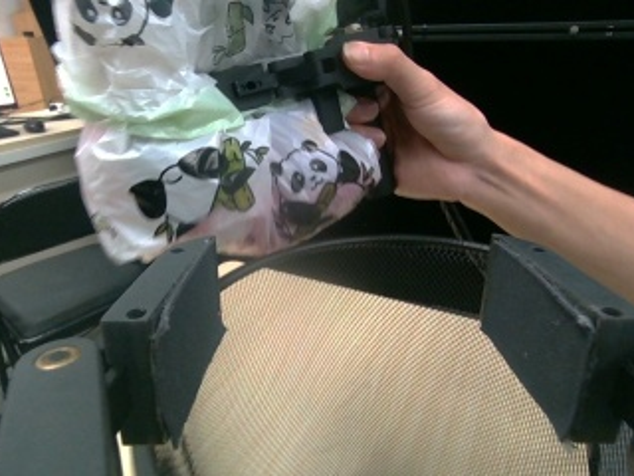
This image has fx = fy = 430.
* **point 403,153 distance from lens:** 31 centimeters.
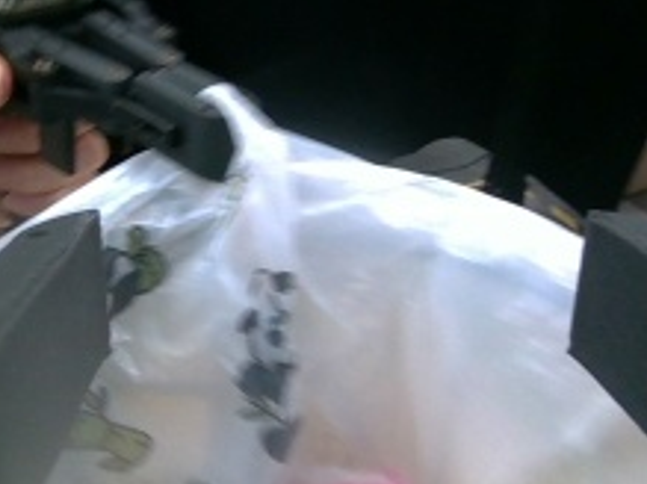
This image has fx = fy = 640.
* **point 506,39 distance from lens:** 163 centimeters.
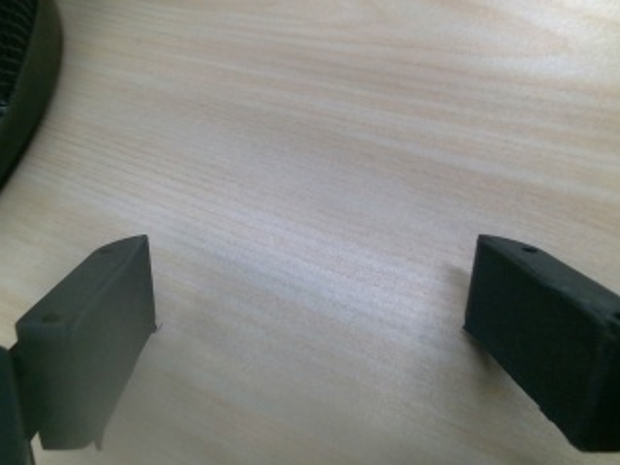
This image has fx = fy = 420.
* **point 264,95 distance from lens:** 14 centimeters.
